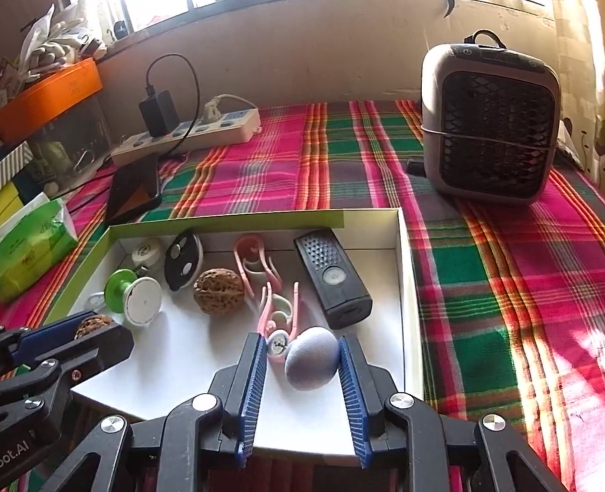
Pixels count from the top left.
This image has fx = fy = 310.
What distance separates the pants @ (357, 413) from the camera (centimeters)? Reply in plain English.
I don't see the pants anywhere in the frame.
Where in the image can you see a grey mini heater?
(490, 118)
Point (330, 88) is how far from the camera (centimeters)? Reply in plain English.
In camera coordinates, point (330, 88) has a depth of 50.1 centimetres.
